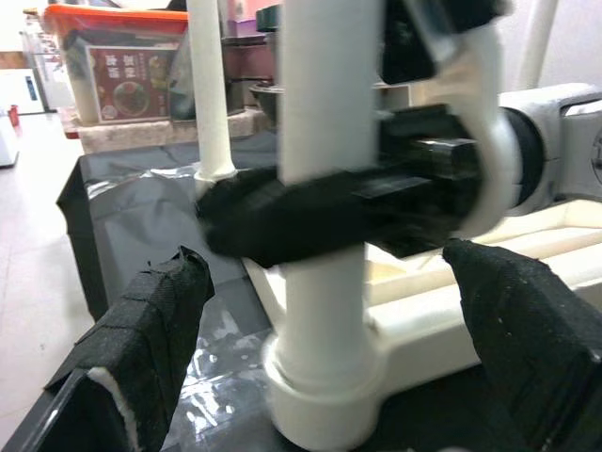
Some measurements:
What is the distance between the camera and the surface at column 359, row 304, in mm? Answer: Roughly 170 mm.
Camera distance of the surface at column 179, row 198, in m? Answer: That's 0.501 m.
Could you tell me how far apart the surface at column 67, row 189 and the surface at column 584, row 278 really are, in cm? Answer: They're about 84.0 cm apart.
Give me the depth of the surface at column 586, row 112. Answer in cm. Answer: Roughly 17.1 cm.
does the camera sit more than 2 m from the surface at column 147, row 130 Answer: no
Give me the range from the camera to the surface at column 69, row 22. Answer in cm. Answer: I'd estimate 96.6 cm.
